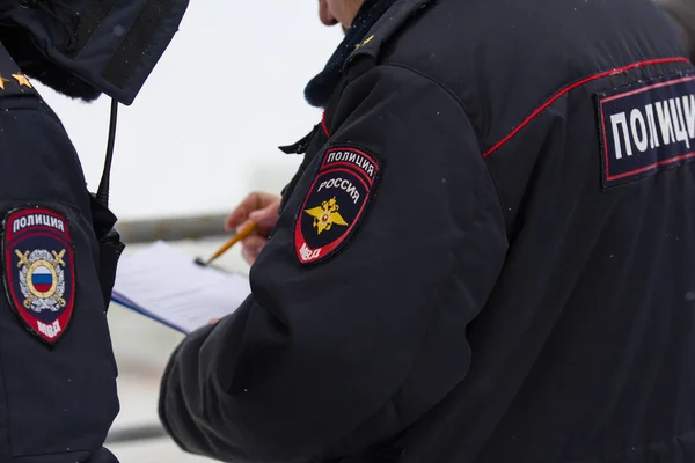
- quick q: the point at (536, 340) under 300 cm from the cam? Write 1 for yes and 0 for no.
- 1
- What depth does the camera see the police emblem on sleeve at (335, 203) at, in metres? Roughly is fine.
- 1.29 m
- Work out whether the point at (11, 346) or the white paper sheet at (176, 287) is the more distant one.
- The white paper sheet at (176, 287)
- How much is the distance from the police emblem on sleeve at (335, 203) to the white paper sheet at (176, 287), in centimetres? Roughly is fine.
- 70 cm
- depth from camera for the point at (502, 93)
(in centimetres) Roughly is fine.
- 129 cm
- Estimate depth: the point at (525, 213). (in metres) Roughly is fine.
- 1.32 m
